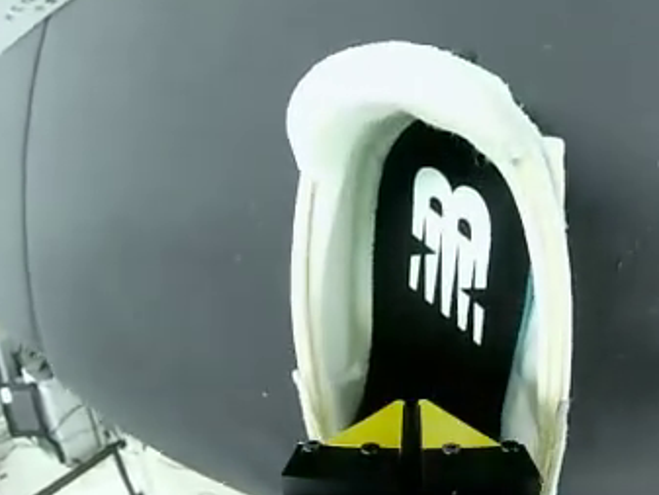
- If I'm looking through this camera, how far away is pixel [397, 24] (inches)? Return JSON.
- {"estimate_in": 7.1}
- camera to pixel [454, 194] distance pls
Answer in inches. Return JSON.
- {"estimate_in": 5.1}
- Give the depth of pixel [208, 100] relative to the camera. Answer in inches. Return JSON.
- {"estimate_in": 9.1}
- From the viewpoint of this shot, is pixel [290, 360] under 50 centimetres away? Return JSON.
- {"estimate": true}
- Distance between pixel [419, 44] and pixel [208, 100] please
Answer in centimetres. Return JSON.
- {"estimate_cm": 12.6}
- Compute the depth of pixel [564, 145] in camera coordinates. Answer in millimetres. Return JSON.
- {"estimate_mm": 155}
